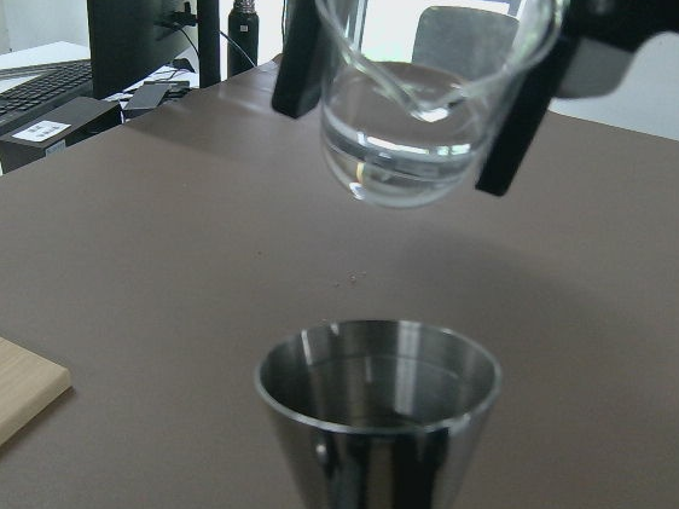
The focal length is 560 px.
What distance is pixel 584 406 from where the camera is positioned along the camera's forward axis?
46.7 cm

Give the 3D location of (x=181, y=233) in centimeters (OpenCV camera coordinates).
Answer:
(-17.3, -2.3, 61.1)

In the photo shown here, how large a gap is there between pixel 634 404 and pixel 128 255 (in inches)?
19.14

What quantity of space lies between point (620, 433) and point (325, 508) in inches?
13.25

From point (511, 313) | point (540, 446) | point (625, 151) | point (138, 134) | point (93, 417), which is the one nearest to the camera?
point (93, 417)

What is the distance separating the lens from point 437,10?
112 millimetres

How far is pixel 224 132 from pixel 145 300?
421mm

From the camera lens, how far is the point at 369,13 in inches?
4.56

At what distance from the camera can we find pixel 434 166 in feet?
0.41

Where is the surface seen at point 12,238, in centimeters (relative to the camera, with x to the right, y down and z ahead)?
(-33.2, -1.6, 56.3)

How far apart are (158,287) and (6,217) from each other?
210mm

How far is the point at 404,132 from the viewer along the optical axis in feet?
0.41

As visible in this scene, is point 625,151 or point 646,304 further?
point 625,151

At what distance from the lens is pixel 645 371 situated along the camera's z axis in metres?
0.51

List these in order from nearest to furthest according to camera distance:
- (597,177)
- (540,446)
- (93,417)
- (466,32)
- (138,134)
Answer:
(466,32)
(93,417)
(540,446)
(138,134)
(597,177)

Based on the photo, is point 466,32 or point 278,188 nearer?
point 466,32

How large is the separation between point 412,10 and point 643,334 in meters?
0.55

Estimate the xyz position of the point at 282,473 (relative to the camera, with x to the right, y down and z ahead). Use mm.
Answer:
(-39, 147, 378)

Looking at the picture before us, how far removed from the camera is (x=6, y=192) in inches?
24.99

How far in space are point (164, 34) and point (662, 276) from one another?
0.88 metres

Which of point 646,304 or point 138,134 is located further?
point 138,134

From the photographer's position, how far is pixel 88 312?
19.17 inches

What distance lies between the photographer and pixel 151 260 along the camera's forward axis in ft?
1.84
